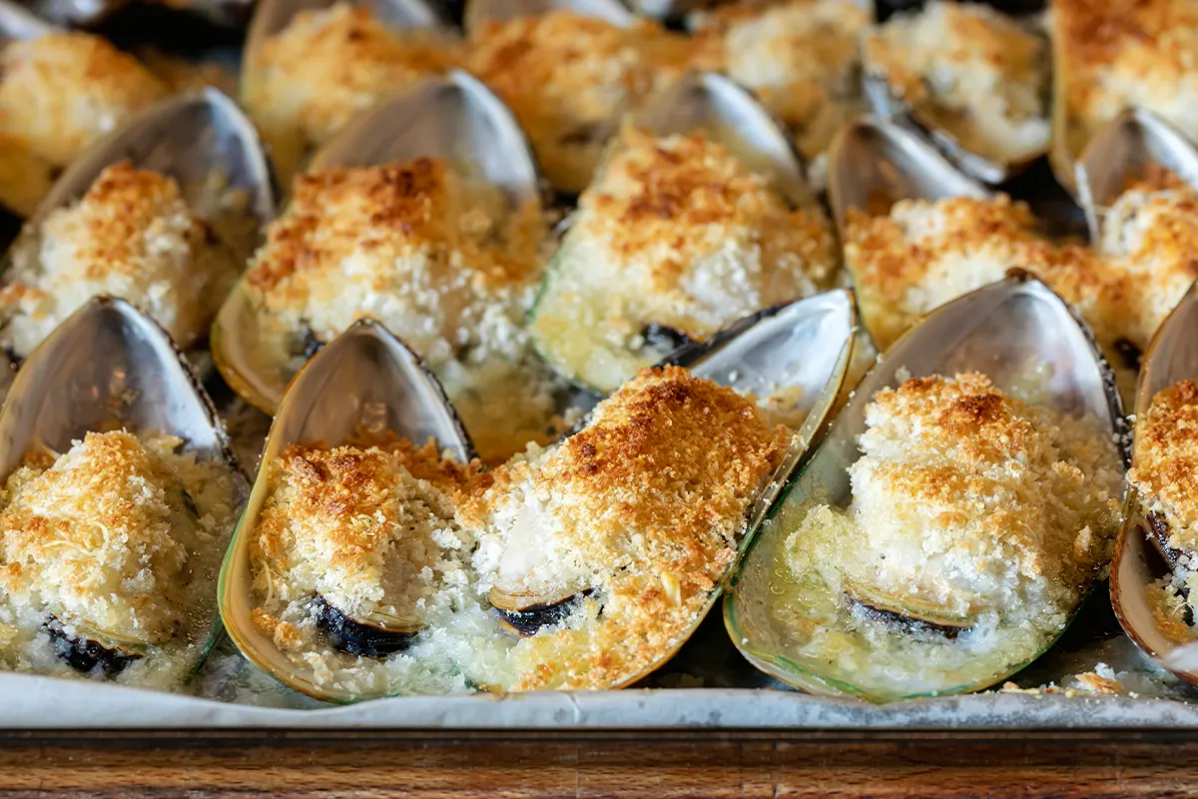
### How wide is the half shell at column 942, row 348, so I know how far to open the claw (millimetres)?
51

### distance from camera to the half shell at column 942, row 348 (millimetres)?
316

